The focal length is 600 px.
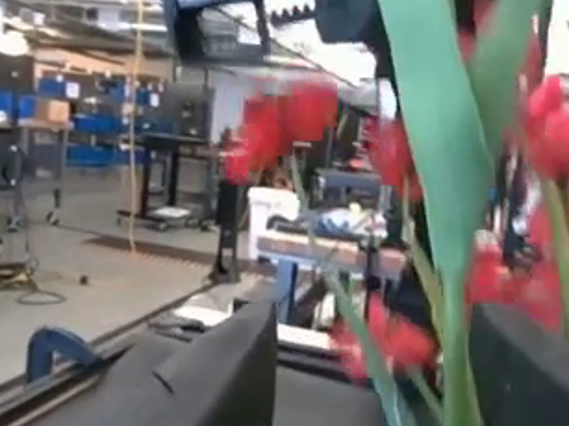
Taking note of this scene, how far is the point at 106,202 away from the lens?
589.3 centimetres

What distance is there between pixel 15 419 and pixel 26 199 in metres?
5.374

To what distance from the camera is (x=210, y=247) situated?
17.813 ft

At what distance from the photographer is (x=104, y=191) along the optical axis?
19.324 feet

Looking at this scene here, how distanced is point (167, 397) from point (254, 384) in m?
0.018

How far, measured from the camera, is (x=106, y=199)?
5.891 metres

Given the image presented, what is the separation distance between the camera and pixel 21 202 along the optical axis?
5502mm

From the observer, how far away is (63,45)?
17.881 feet

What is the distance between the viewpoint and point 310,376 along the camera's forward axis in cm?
78.1

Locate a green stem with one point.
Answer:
(443,260)

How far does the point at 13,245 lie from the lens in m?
4.878

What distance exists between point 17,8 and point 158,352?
210.82 inches

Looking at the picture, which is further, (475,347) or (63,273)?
(63,273)

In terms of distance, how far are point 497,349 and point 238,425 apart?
4.1 cm

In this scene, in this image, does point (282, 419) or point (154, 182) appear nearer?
point (282, 419)

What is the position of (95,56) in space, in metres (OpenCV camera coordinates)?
(-1.679, -1.401, 5.529)

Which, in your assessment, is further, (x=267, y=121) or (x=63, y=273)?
(x=63, y=273)

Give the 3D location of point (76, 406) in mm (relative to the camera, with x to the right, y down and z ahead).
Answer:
(-221, 207, 652)
